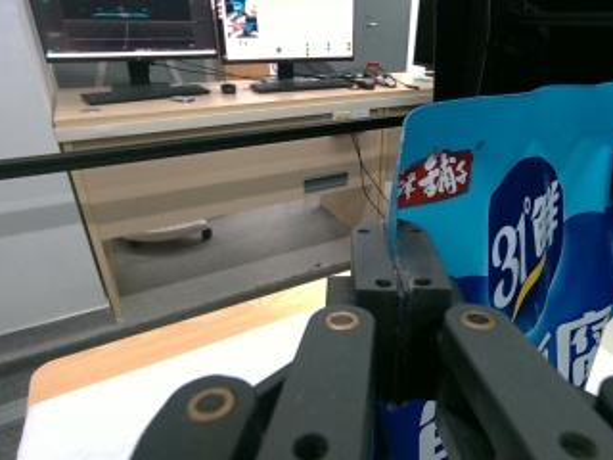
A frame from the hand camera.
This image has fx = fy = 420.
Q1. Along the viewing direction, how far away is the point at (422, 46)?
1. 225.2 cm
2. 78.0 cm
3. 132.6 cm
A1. 1. 225.2 cm

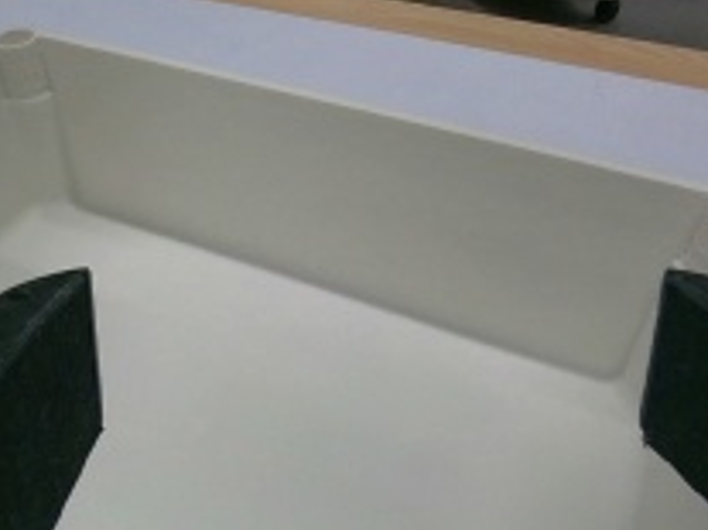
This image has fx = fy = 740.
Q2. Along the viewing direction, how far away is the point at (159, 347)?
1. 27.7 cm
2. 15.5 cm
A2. 1. 27.7 cm

